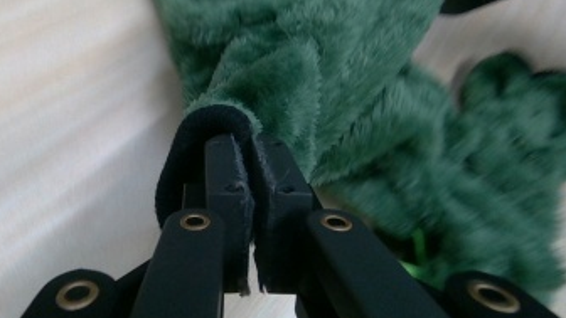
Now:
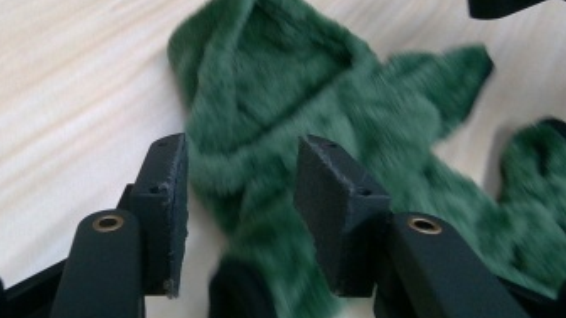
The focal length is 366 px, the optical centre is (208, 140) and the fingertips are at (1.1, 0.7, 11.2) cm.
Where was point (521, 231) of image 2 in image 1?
[476, 140]
